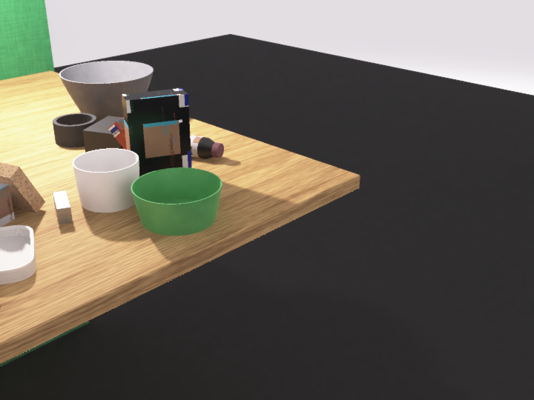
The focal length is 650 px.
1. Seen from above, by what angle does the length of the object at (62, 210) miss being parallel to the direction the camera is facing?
22 deg
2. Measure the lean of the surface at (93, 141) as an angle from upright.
0 deg
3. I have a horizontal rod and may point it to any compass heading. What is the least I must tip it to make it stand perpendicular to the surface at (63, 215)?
0 deg
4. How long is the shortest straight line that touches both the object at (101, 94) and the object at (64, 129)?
28 mm
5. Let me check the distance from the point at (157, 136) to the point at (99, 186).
157 mm
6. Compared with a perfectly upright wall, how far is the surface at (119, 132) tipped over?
0 deg
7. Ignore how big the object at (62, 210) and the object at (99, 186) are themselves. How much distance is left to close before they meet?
19 mm
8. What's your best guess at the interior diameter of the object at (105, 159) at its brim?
108 mm
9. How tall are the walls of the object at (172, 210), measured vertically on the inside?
55 mm
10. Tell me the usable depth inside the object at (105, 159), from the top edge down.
72 mm
